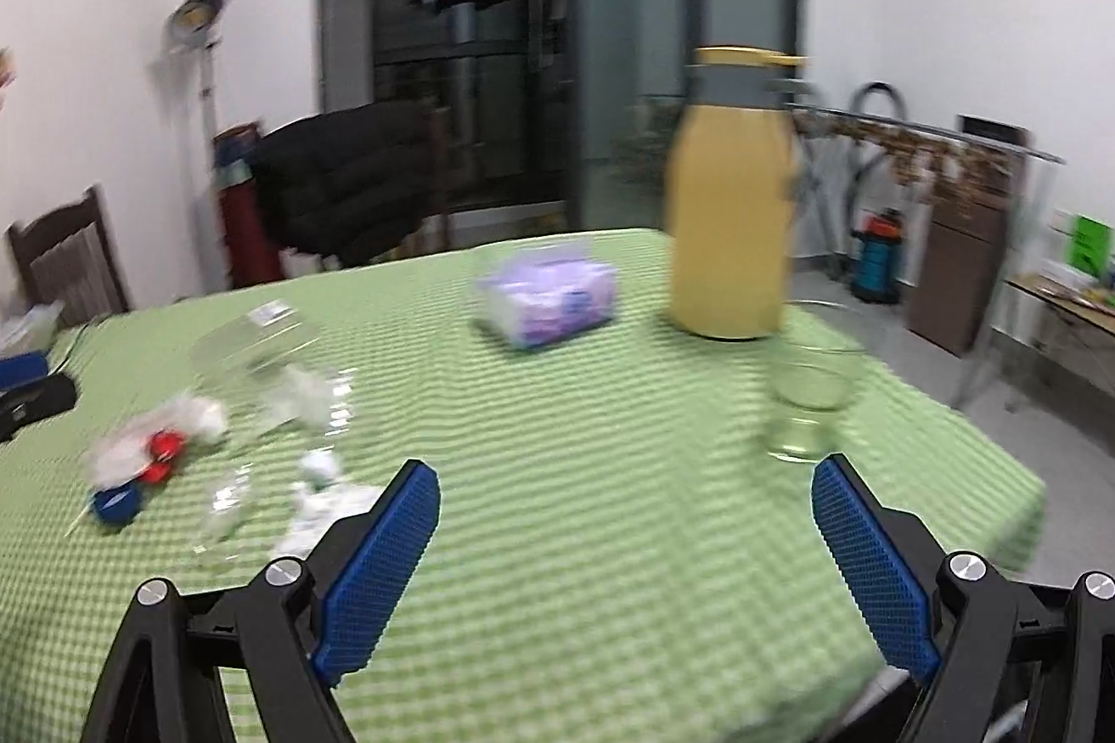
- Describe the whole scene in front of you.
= Your open gripper is facing a table in a room with white walls. On the table are a tall pitcher, a clear glass, a pack of tissues and some scattered wrappers and small items. Behind it are chairs, dark-framed glass doors and a metal rack.
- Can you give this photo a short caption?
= Gripper over a cluttered dining table
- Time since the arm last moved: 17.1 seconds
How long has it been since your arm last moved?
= It has been 17.1 seconds since my arm last moved.
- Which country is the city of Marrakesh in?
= Marrakesh is in Morocco.
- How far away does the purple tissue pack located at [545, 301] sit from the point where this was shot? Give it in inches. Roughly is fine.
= 21
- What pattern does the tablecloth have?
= It has a green and white checked pattern.
